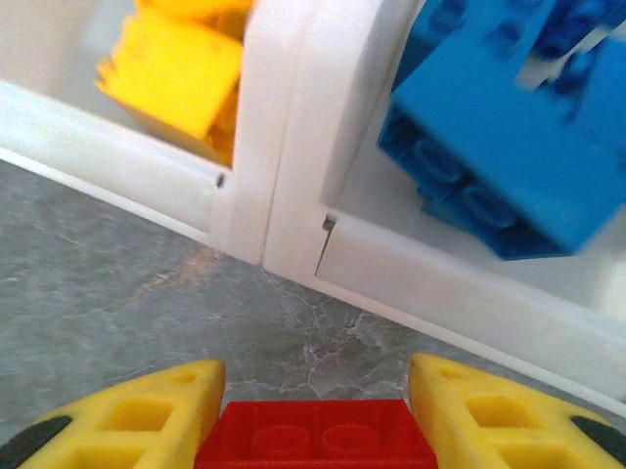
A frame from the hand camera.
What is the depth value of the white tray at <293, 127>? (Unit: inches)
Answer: That's 3.0 inches.
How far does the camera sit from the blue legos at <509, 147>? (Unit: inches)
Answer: Around 3.0 inches.
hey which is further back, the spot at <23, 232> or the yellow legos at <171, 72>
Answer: My answer is the spot at <23, 232>.
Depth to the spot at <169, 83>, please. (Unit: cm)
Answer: Around 11.5 centimeters.
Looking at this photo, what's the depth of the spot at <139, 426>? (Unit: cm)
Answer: Around 7.1 centimeters.
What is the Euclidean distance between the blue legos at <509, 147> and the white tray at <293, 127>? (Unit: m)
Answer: About 0.043 meters.
